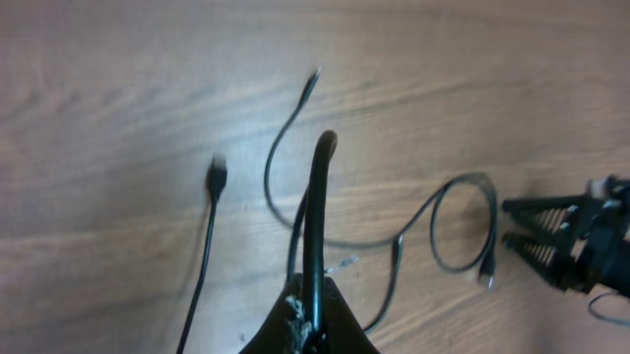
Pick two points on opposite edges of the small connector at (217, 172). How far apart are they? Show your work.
Physical size ≈ 4.5 cm
Opposite edges: (212, 201), (220, 157)
Size in the image = √((220 − 212)² + (201 − 157)²) = 45 px
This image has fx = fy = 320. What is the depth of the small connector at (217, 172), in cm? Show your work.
Distance from the camera = focal length × physical size / size in the image = 320 × 4.5 / 45 = 32.0 cm
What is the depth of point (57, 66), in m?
0.277
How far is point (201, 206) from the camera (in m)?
0.312
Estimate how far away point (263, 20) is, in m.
0.340
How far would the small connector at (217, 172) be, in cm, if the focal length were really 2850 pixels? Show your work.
Distance from the camera = focal length × physical size / size in the image = 2850 × 4.5 / 45 = 285.0 cm
